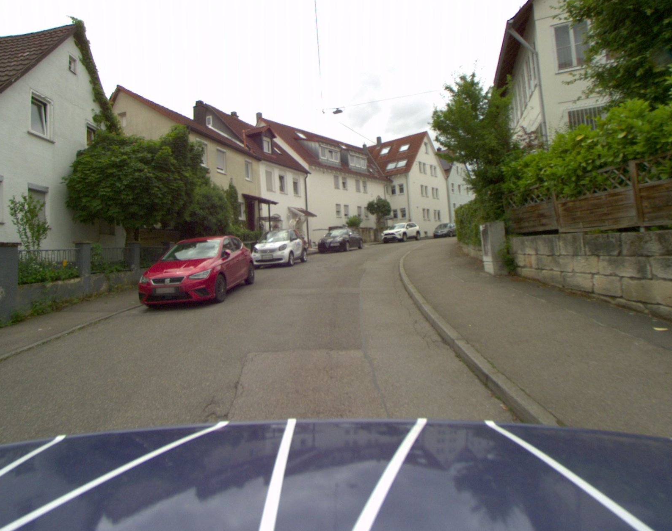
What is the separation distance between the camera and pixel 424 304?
7341 millimetres

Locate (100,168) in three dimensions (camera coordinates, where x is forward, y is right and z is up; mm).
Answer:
(9934, -6650, 2698)

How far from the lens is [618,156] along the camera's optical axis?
560 cm

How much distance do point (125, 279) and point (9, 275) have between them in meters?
3.83

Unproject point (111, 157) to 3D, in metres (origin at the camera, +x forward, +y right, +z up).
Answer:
(10.58, -6.74, 3.21)

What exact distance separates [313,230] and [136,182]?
23.4 m

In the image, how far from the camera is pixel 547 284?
23.7 ft

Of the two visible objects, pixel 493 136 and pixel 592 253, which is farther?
pixel 493 136

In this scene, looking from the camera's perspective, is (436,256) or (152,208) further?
(436,256)

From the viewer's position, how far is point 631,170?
5.50m

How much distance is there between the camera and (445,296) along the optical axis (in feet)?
25.8

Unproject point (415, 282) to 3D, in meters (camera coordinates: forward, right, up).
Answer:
(9.77, 1.86, -0.37)

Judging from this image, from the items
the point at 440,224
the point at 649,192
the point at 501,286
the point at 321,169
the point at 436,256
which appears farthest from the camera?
the point at 440,224

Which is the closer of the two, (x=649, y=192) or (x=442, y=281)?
(x=649, y=192)

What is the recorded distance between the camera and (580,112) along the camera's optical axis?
43.6 ft

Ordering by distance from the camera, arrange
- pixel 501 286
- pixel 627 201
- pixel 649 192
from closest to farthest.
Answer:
pixel 649 192 → pixel 627 201 → pixel 501 286

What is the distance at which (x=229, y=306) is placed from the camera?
841cm

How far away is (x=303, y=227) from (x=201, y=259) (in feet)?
62.3

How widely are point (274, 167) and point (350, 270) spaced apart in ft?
45.7

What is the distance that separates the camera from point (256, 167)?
23.0m

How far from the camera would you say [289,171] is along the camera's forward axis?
87.5 feet

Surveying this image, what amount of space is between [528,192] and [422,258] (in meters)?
6.76

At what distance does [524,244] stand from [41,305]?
1005 cm
